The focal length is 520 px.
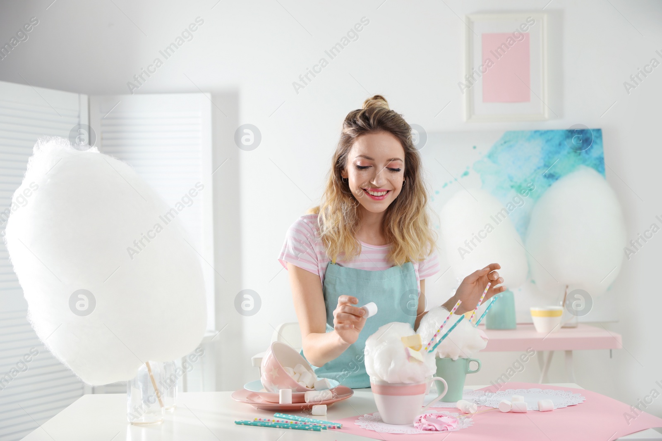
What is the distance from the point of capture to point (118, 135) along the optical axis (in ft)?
9.57

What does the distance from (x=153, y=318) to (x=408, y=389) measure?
502 millimetres

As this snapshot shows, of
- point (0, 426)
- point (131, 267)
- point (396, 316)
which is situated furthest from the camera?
point (0, 426)

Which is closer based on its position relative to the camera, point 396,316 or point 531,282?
point 396,316

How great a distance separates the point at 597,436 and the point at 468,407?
229mm

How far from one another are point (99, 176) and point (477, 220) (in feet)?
7.09

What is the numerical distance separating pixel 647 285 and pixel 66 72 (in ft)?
11.3

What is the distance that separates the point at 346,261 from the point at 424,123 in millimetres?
1638

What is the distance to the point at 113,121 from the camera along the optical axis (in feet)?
9.54

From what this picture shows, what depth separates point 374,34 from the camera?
2.90 m

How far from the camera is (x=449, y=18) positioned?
2.88 metres

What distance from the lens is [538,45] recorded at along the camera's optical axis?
2.87 meters

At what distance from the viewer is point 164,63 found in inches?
115

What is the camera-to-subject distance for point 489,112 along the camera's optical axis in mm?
2844

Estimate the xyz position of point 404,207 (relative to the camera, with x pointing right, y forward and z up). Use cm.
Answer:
(21, 150, 4)

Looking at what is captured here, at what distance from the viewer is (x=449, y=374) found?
3.54ft

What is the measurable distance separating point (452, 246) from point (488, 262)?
0.20 m

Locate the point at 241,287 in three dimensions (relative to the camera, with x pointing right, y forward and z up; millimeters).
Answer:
(-504, 2891, -375)

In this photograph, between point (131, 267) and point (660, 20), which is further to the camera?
point (660, 20)

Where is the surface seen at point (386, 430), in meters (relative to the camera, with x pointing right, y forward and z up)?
(0.10, 0.92, -0.38)

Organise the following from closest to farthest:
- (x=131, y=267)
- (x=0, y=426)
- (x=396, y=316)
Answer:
(x=131, y=267) < (x=396, y=316) < (x=0, y=426)

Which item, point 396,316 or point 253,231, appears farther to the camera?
point 253,231

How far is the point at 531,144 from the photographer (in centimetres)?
282
